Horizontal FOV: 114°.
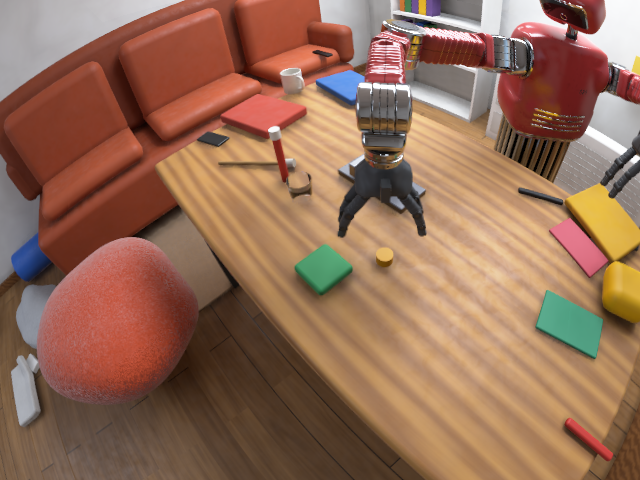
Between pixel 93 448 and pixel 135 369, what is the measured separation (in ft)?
2.664

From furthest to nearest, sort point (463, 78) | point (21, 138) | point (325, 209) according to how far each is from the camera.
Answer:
point (463, 78), point (21, 138), point (325, 209)

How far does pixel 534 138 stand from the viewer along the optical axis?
85.5 cm

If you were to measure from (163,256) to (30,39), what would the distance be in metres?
1.738

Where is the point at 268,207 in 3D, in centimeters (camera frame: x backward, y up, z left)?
(-80.7, 8.2, 13.1)

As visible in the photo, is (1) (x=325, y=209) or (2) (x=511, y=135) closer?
(1) (x=325, y=209)

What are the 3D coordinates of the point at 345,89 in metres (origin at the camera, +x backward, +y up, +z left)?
(-1.131, 0.571, -0.097)

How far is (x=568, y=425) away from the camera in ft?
1.228

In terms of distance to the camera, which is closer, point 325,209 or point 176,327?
point 325,209

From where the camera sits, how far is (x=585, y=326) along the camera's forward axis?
48.3 cm

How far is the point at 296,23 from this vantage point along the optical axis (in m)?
2.036

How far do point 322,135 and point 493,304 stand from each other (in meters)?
0.715

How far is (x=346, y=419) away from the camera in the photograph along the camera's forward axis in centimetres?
113.6

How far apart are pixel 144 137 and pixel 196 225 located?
1428mm

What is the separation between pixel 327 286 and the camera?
2.027 ft

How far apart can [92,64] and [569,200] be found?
2274 mm

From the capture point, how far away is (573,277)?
1.854 ft

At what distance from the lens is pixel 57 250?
140.3 centimetres

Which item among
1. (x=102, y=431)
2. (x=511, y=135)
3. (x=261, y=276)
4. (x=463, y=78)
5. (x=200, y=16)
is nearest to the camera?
(x=261, y=276)

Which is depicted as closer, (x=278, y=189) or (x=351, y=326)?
(x=351, y=326)

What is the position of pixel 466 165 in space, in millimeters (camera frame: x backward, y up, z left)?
(-833, 211, -415)

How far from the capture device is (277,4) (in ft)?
6.052

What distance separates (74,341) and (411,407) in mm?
1107
